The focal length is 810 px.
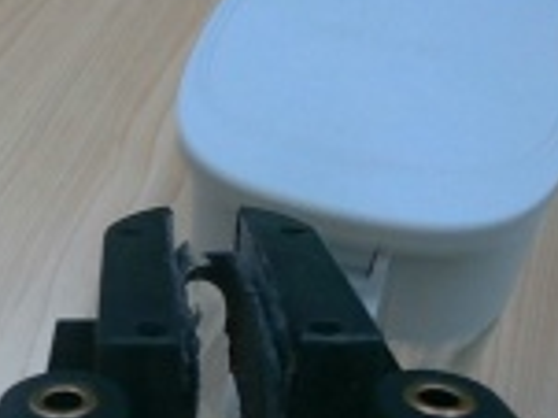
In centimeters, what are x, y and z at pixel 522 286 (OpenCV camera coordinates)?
(7.9, 2.6, 27.9)

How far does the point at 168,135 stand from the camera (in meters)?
0.325

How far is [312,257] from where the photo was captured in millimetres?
102

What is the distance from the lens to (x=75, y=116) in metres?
0.331

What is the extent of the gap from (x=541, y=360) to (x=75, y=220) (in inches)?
6.42

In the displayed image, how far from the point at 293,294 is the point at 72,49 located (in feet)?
0.984

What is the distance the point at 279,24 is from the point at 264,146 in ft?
0.126

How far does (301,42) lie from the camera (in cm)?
17.1

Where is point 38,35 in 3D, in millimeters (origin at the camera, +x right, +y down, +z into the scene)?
(-113, -81, 371)

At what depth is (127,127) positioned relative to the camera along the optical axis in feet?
1.074

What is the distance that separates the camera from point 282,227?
0.112 metres

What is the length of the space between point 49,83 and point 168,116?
58 mm

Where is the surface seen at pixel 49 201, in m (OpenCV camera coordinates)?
(-0.087, -0.003, 0.295)

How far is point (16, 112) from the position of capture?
1.084 feet

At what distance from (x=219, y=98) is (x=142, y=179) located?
154mm

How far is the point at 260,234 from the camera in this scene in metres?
0.109

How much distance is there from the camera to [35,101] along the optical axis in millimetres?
336
